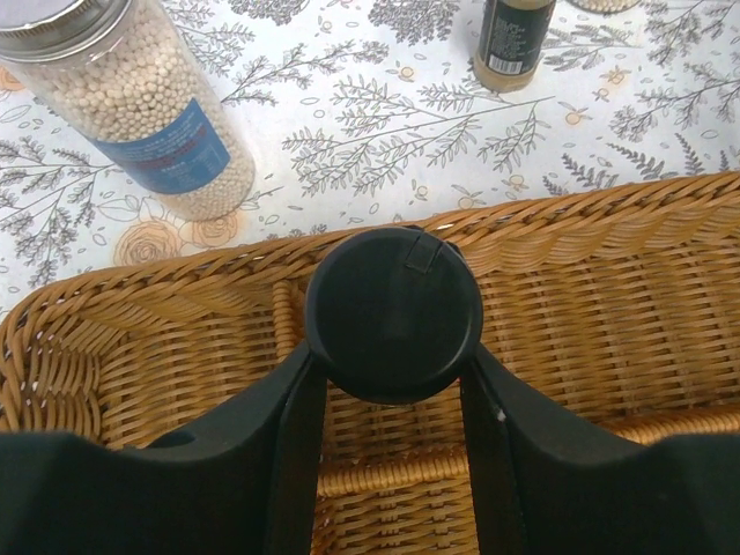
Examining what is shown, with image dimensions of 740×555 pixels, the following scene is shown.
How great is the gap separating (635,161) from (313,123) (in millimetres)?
197

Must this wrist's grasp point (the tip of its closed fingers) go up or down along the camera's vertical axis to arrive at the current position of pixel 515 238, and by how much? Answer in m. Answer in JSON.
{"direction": "up", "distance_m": 0.038}

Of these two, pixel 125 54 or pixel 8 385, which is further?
pixel 8 385

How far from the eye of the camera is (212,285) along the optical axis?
0.22m

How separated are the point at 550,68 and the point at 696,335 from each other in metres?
0.18

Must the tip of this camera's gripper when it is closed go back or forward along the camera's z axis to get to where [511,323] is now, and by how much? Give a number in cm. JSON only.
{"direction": "forward", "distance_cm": 10.9}

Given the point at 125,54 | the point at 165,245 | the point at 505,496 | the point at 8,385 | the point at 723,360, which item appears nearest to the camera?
the point at 505,496

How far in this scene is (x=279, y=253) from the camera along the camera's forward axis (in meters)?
0.22

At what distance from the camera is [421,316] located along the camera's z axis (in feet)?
0.36

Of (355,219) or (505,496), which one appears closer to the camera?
(505,496)

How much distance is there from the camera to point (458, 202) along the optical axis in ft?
0.95

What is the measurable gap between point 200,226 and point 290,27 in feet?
0.48

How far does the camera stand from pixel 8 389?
0.21m

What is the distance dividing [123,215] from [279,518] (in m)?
0.27

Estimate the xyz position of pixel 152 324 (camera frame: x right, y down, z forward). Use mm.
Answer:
(-112, 24, 264)

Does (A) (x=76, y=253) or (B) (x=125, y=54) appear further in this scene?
(A) (x=76, y=253)

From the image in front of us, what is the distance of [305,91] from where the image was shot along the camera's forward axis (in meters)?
0.32

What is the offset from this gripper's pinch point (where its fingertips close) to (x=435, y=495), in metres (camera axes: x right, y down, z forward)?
(0.024, 0.086, 0.091)

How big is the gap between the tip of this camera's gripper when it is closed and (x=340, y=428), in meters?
0.12

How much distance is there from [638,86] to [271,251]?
0.25 meters

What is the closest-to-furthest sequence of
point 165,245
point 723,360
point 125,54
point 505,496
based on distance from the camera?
point 505,496 → point 125,54 → point 723,360 → point 165,245

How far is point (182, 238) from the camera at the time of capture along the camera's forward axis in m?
0.30

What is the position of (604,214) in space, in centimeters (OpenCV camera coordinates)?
(10.7, -2.9, 21.9)

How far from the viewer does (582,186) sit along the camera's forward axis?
286mm

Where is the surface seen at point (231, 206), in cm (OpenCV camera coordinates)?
(-7.9, -4.1, 29.3)

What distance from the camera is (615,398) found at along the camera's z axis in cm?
24.3

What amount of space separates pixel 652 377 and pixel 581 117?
160 millimetres
